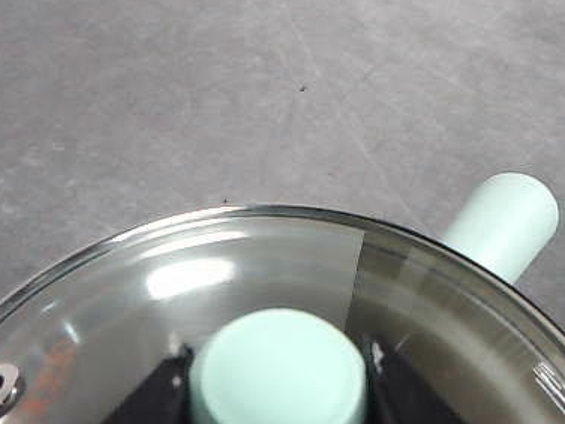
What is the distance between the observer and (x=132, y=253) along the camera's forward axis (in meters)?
0.181

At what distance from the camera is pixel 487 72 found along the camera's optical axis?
504 mm

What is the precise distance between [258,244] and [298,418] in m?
0.083

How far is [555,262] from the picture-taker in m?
0.383

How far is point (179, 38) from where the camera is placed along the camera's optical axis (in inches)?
20.46

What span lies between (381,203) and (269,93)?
12.5cm

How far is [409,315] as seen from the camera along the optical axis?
175mm

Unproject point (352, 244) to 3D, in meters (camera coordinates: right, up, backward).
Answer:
(0.019, -0.009, -0.186)

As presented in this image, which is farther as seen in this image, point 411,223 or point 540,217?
point 411,223

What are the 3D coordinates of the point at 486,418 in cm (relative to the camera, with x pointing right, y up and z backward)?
(4.6, -4.7, -15.7)

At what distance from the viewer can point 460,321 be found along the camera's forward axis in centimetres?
17.1

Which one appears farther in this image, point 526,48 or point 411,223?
point 526,48

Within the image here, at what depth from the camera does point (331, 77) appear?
1.620 feet

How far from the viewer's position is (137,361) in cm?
16.6

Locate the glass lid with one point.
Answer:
[87, 355]

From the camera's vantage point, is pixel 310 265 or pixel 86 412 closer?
pixel 86 412

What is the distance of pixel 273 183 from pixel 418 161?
0.315 feet

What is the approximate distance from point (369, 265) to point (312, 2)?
0.426 metres
